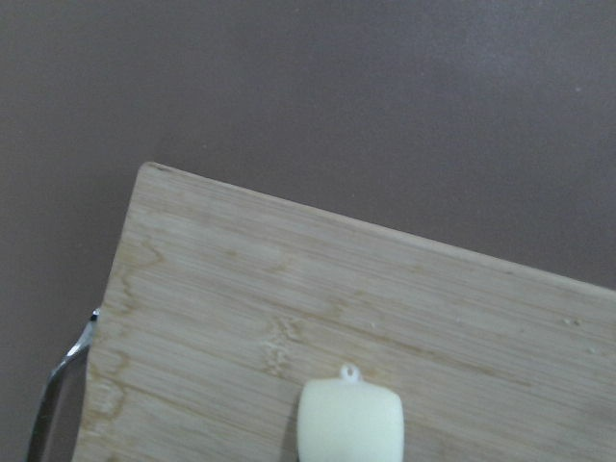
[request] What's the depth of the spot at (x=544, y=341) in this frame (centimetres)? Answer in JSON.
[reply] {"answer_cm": 15.3}
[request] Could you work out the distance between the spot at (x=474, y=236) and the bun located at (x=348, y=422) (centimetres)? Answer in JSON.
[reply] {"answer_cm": 8.6}
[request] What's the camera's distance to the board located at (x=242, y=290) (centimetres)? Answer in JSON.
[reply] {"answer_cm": 16.7}
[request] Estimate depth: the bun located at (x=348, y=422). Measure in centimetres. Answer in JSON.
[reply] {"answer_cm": 13.6}
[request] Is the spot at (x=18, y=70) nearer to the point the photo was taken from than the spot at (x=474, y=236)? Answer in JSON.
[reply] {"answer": false}
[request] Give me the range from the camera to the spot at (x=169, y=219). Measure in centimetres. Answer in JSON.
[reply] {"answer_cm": 17.2}
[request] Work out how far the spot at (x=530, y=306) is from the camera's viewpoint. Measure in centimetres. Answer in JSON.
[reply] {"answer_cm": 15.4}
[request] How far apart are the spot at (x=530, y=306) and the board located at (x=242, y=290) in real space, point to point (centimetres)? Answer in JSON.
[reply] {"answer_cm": 10.3}
